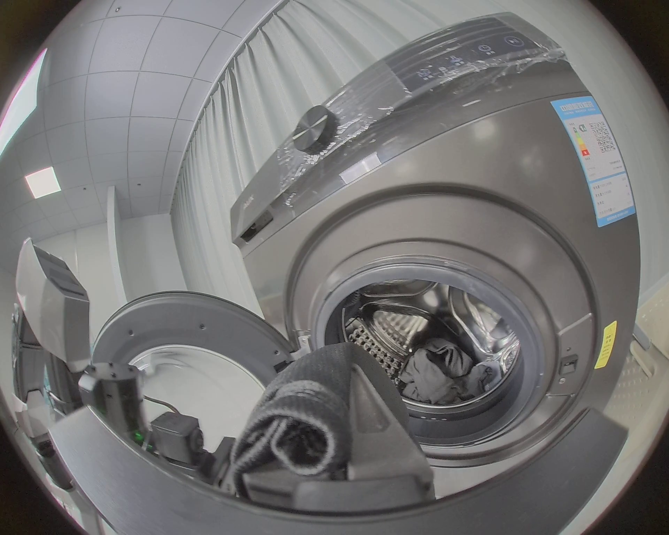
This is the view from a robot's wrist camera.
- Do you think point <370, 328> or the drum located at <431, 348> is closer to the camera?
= drum located at <431, 348>
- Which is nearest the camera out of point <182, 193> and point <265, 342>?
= point <265, 342>
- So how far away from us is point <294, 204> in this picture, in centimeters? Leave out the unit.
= 23.4
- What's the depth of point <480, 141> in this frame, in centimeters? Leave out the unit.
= 10.3
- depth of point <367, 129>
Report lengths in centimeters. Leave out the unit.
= 14.8
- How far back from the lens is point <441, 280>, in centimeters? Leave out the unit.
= 15.6
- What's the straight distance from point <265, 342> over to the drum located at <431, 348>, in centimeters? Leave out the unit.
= 38.5
